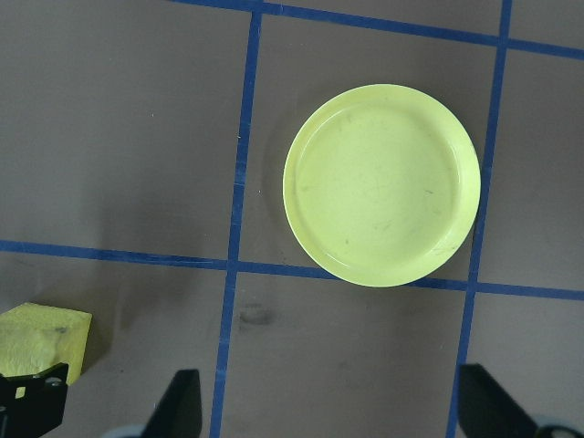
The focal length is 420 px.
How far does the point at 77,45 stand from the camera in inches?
14.55

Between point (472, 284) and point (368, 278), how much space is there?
0.110 m

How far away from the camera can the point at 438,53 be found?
0.397 metres

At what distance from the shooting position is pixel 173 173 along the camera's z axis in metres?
0.385

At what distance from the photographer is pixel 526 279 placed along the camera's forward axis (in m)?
0.423

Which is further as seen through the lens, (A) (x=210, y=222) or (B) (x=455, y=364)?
(B) (x=455, y=364)

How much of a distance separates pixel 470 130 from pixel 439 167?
4.8 cm

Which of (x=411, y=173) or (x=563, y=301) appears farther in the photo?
(x=563, y=301)

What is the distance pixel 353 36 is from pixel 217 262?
245 millimetres

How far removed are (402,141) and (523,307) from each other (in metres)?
0.209

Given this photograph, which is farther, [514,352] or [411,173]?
[514,352]

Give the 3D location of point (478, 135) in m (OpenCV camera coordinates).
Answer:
(0.176, -0.080, 0.407)

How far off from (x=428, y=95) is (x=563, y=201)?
0.174 metres

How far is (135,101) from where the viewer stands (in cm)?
37.7

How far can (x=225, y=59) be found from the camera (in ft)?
1.251

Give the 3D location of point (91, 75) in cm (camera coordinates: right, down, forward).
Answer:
(-18.0, -12.7, 37.3)

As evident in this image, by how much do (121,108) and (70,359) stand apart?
0.732ft

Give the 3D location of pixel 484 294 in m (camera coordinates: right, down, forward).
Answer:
(0.189, 0.076, 0.421)

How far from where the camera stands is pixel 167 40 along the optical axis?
0.376 metres

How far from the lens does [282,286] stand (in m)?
0.403

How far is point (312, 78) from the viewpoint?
38.9cm
